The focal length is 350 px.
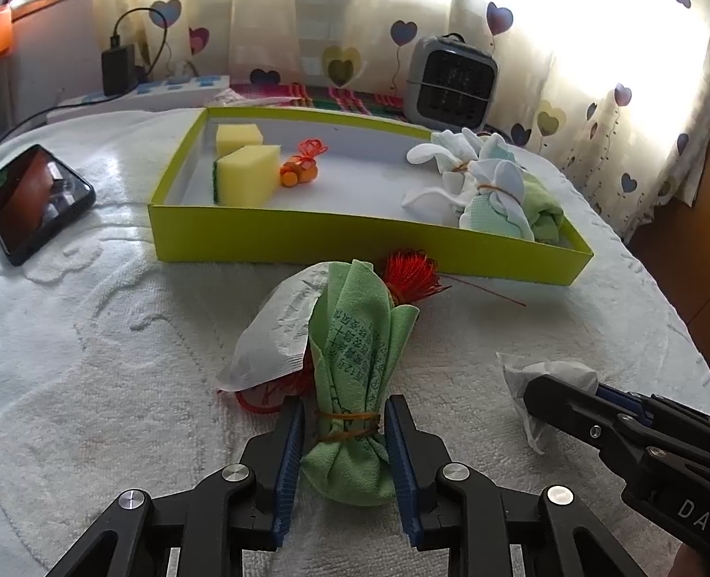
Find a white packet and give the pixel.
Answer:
(275, 334)

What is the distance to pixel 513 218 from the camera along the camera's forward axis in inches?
7.57

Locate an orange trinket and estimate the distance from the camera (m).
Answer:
[301, 169], 0.214 m

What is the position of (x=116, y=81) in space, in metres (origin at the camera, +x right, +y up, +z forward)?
(-0.293, 0.270, 0.304)

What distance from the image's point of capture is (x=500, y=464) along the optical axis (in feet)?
0.416

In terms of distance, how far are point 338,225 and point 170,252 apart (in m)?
0.084

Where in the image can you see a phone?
(35, 201)

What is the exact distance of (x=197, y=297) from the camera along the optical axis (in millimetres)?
154

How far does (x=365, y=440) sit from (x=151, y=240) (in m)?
0.158

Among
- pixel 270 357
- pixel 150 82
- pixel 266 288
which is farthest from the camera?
pixel 150 82

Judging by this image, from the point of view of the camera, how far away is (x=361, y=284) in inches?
4.82

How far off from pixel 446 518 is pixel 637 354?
239 millimetres

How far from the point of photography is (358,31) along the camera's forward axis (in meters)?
0.421

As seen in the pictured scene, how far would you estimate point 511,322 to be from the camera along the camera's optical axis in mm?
188

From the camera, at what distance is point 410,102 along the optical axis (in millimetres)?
404

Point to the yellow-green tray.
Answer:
(360, 240)

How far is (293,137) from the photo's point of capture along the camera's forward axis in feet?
0.854

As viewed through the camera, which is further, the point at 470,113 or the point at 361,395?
the point at 470,113

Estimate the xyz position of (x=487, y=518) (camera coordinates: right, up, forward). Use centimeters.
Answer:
(2.9, -4.7, 5.8)

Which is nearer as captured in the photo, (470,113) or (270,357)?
(270,357)

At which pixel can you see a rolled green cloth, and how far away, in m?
[352,379], 0.112 m

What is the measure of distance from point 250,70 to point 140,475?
1.712 feet

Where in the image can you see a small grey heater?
[451, 82]
